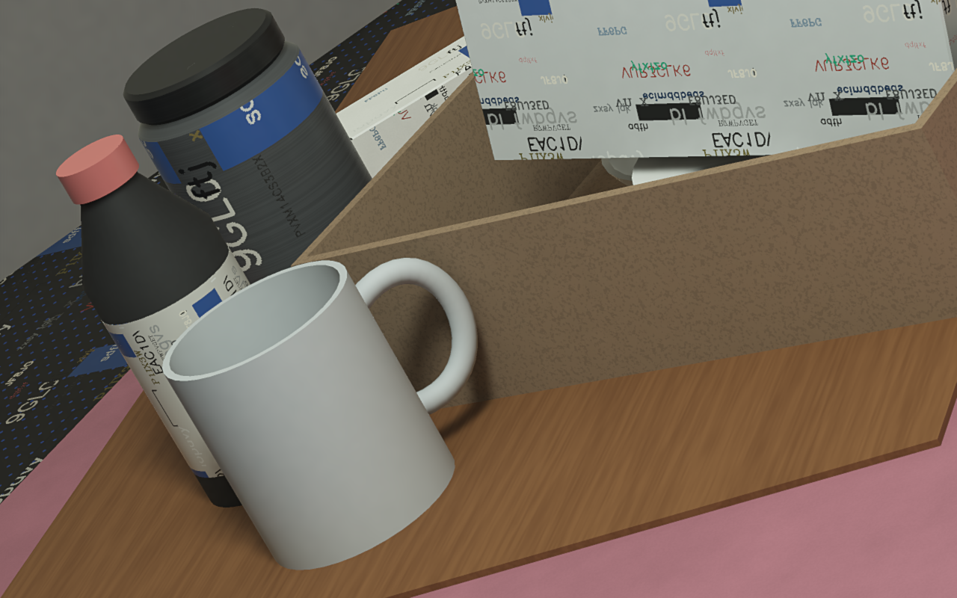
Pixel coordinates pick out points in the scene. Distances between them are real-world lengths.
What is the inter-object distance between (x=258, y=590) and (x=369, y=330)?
4.28 inches

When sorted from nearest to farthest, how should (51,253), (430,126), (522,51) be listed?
(522,51) < (430,126) < (51,253)

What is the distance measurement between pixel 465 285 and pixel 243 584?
0.142 m

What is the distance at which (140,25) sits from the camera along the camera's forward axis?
4.607 meters

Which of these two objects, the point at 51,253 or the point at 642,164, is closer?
the point at 642,164

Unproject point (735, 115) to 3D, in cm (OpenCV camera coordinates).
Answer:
(9.7, -6.9, 136.8)

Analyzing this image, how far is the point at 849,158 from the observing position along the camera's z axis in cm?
126.9

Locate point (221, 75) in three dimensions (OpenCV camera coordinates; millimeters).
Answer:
(-104, -90, 1475)

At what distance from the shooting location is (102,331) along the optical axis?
165.01 inches

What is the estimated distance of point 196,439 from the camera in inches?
56.89

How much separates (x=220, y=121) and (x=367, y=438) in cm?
19.0

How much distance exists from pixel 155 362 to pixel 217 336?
45mm

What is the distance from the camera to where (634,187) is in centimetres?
133.0

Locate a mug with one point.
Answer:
(321, 407)

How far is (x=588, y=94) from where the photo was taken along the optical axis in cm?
140.2

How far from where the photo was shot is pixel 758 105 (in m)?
1.361

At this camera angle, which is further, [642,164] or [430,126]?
[430,126]

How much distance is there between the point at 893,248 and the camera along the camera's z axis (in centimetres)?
128.2
